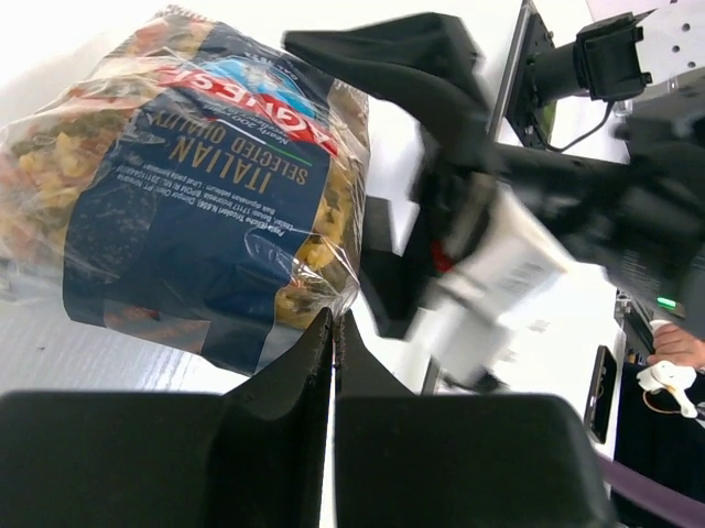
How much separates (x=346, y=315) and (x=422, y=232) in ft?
0.33

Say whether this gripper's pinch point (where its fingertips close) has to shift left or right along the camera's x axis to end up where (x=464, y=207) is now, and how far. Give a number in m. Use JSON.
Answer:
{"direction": "right", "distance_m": 0.055}

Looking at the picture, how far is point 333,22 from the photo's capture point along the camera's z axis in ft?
1.10

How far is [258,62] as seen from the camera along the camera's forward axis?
6.96 inches

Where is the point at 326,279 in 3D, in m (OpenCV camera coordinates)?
(-0.008, 0.004, 0.138)

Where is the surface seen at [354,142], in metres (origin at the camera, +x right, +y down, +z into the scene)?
(0.001, -0.052, 0.177)

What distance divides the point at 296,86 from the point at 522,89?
0.46 m

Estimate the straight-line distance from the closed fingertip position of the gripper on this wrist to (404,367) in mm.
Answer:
249

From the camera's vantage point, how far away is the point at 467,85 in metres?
0.17

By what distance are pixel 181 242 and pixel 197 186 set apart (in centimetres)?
1.9

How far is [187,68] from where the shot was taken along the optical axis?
0.517 feet

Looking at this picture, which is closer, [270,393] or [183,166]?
[270,393]

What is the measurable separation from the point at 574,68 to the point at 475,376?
0.51 m

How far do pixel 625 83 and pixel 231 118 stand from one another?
0.50m

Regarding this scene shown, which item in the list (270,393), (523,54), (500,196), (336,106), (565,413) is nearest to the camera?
(565,413)

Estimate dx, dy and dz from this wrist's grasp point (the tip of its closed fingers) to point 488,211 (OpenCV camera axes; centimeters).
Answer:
(5.9, -3.9, 1.9)

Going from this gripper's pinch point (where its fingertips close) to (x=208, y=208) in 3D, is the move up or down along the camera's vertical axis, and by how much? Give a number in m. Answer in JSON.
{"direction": "up", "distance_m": 0.035}

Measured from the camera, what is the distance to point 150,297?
12.9 centimetres

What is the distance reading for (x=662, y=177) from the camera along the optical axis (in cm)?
17.9

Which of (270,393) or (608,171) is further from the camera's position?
(608,171)

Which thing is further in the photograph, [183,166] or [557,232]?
[557,232]

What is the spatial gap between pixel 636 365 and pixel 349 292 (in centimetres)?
94.4

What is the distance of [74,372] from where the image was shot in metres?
0.21

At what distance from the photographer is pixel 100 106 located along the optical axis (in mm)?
136

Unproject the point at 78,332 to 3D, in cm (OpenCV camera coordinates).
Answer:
(-13.3, 3.1, 20.8)

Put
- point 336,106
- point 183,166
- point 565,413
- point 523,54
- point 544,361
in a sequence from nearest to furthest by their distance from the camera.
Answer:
point 565,413 < point 183,166 < point 336,106 < point 523,54 < point 544,361

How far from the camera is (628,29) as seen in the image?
1.475 feet
